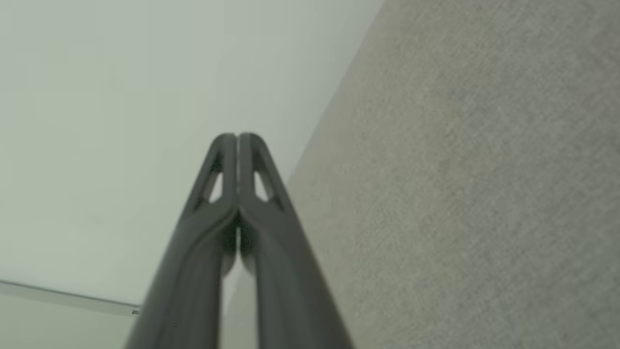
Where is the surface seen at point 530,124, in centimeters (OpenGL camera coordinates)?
(9.6, 2.3, -20.5)

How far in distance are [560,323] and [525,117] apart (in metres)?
0.09

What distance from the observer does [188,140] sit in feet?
2.35

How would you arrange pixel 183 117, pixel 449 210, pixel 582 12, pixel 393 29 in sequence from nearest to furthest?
pixel 582 12
pixel 449 210
pixel 393 29
pixel 183 117

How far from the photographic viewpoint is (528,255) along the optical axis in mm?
197

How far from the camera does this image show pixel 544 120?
0.20m

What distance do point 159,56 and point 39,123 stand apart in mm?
227

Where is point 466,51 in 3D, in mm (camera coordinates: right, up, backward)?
(88, 70, -253)

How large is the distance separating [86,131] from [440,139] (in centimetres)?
57.6

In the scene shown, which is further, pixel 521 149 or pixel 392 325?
pixel 392 325

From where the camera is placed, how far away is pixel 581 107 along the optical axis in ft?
0.60

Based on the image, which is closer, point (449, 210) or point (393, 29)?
point (449, 210)

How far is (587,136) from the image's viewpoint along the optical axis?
18.1 cm

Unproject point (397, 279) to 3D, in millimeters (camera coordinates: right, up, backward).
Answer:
(50, -61, -274)

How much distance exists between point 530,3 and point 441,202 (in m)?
0.11

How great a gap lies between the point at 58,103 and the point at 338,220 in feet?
1.62

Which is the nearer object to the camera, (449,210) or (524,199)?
(524,199)

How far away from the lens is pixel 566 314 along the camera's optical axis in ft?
0.59

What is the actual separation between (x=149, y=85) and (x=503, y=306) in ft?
1.89

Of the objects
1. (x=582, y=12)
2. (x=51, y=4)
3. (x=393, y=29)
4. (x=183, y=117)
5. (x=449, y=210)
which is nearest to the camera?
(x=582, y=12)

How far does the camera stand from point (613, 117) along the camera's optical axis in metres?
0.17

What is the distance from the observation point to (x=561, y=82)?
194 millimetres

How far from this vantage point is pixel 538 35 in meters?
0.21
